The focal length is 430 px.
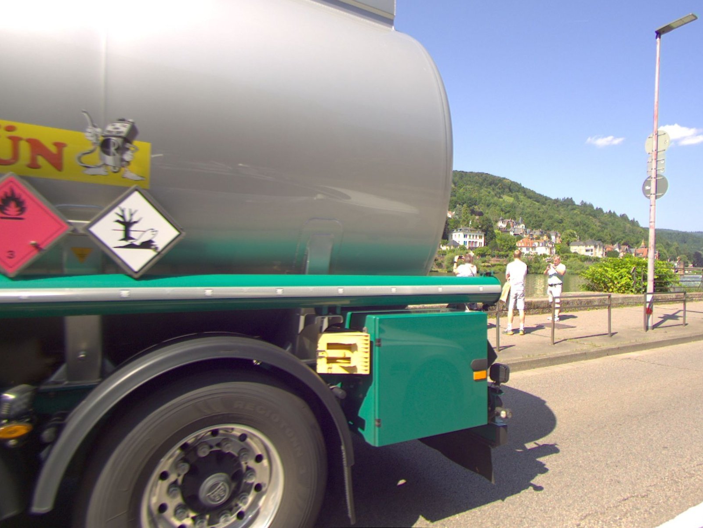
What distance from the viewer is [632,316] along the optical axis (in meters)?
11.6

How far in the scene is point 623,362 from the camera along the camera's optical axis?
683 cm

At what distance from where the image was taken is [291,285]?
6.80ft

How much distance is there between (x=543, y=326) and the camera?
31.6 feet

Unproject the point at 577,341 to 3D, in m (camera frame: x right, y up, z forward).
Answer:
(4.33, -1.42, 7.95)

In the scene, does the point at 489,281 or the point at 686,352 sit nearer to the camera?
the point at 489,281

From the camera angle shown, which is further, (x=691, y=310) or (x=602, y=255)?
(x=602, y=255)

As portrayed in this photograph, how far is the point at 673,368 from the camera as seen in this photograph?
628cm

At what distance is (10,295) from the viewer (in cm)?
160

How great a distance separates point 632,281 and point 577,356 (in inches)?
591

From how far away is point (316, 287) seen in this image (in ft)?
7.01

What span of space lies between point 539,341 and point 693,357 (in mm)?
2574

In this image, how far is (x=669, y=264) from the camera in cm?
1793

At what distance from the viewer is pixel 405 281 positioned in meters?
2.38

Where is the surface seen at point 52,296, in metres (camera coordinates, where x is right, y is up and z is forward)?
(-1.08, -0.12, 1.66)

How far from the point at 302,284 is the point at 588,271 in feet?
70.5

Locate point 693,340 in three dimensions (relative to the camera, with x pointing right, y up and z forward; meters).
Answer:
(7.38, -1.59, 8.80)

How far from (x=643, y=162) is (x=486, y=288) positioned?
33.5ft

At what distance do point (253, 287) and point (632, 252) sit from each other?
2259 centimetres

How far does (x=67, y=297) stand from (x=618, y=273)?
23.5m

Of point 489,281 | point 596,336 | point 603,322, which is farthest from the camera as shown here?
point 603,322

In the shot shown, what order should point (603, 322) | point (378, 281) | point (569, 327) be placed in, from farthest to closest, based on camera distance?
1. point (603, 322)
2. point (569, 327)
3. point (378, 281)
